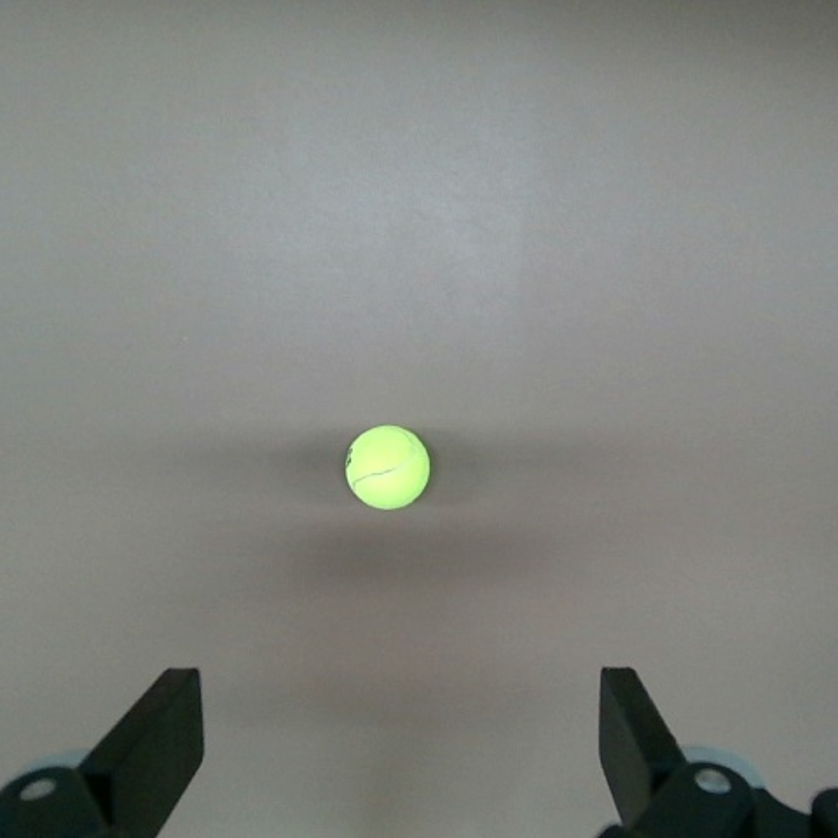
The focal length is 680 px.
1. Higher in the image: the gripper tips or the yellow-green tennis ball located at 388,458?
The yellow-green tennis ball located at 388,458
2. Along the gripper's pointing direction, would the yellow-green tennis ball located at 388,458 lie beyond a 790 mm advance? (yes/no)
No
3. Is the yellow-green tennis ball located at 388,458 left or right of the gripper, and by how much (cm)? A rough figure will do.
Left by 3 cm
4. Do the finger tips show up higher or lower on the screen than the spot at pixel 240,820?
Higher
